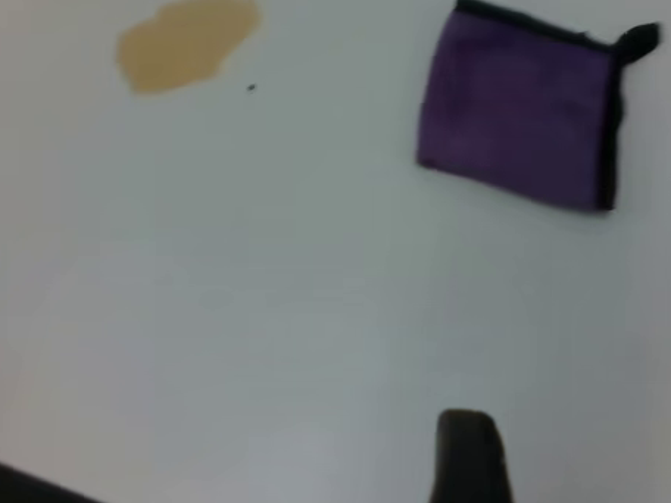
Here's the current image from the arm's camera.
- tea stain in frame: yes
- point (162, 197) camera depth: 48.9 centimeters
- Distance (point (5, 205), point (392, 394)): 23.0 centimeters
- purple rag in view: yes
